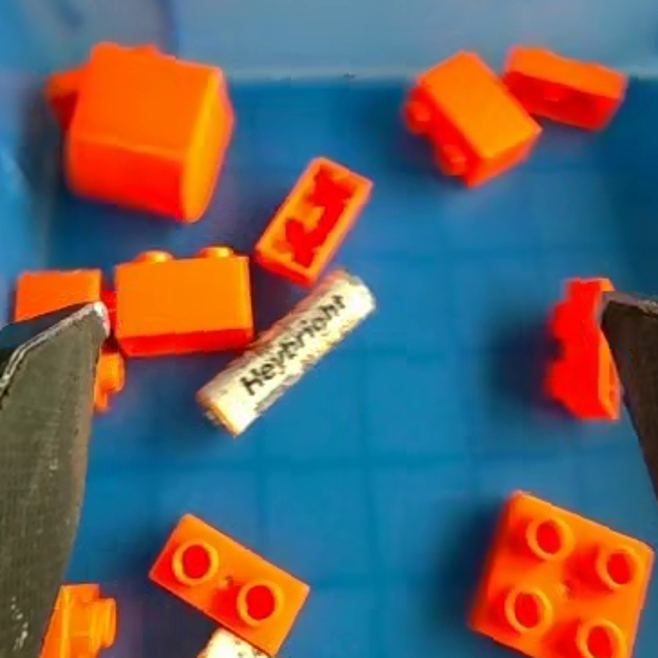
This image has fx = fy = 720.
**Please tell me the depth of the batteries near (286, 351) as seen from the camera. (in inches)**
6.4 in

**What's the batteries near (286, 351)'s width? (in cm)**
1.3 cm

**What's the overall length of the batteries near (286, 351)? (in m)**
0.048 m

